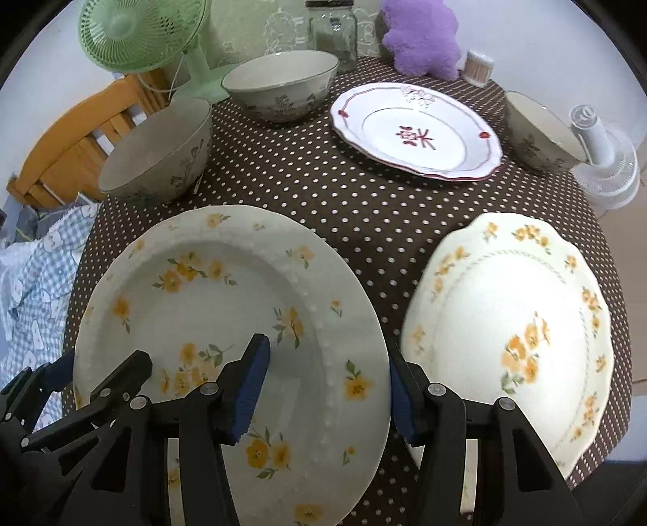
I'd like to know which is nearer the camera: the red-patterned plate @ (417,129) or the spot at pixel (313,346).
spot at pixel (313,346)
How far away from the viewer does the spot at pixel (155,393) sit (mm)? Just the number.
117
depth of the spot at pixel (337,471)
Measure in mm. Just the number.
74
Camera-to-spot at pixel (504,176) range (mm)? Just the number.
201
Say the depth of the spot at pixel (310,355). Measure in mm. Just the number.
105
